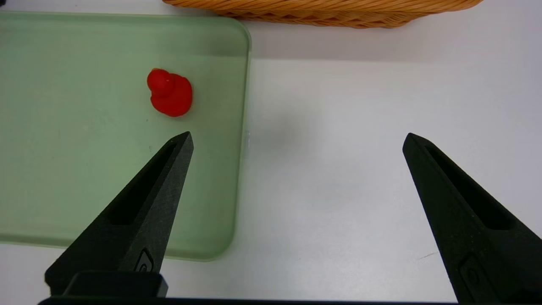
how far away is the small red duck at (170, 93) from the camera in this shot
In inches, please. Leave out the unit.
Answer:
11.2
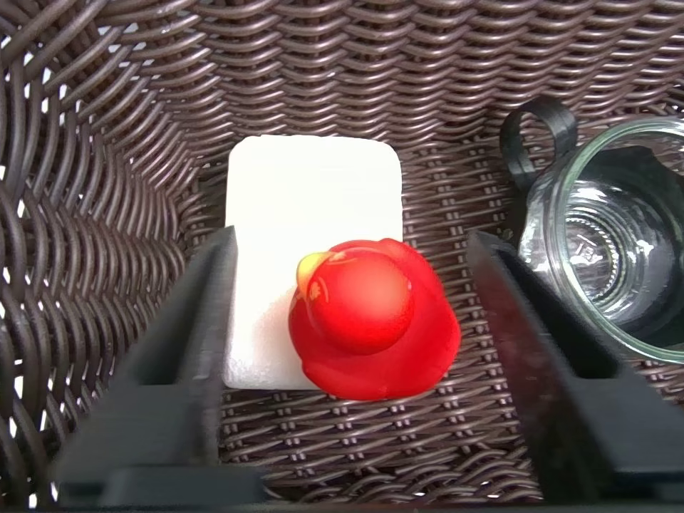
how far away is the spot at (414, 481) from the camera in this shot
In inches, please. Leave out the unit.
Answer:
6.6
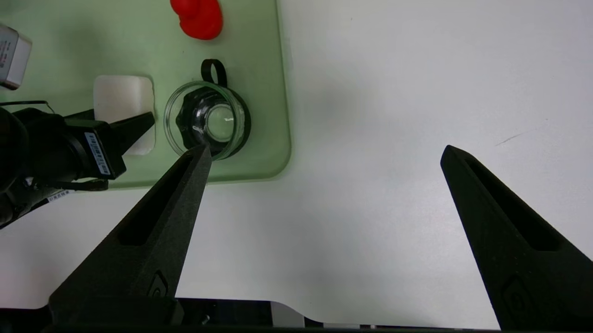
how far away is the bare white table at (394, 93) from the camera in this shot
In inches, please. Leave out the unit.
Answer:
11.4
